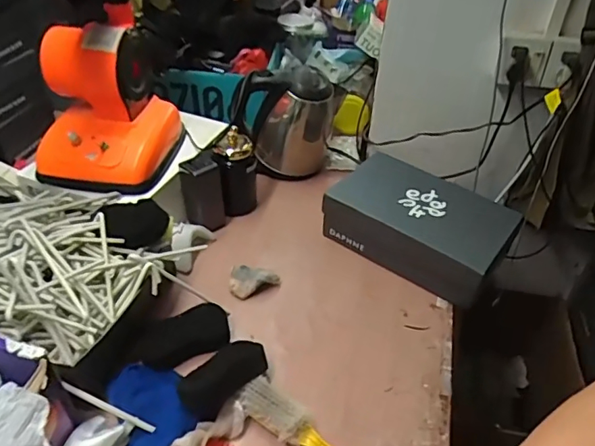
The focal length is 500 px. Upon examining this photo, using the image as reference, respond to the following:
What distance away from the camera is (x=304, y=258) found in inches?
34.68

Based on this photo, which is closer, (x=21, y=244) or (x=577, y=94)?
(x=21, y=244)

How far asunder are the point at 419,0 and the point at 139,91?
491 mm

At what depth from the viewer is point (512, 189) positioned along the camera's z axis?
3.271 ft

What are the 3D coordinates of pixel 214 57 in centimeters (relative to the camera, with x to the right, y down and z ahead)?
(-17.0, -34.3, 106.5)

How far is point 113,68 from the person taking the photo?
0.761 metres

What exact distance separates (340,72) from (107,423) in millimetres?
874

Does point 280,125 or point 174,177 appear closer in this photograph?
point 174,177

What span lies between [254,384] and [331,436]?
117 millimetres

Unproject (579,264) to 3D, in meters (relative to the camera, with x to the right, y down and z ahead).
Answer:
(0.663, 0.097, 1.126)

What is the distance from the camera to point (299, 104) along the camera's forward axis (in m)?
0.937

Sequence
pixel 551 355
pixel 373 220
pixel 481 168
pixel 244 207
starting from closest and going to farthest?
pixel 373 220 < pixel 244 207 < pixel 481 168 < pixel 551 355

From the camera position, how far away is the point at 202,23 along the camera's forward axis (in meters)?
1.237

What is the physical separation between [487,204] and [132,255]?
1.861ft

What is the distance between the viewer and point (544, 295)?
3.912 ft

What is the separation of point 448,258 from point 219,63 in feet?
2.042

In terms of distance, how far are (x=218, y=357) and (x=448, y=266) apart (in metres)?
0.368

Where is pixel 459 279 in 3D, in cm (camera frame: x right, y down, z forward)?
(25.3, 8.9, 76.2)

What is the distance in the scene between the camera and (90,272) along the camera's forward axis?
0.685 meters

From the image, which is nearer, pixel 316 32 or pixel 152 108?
pixel 152 108

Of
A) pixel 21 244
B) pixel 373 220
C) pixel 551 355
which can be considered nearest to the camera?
pixel 21 244

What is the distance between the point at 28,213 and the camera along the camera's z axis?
2.328 ft

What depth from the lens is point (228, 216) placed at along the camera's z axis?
36.46 inches
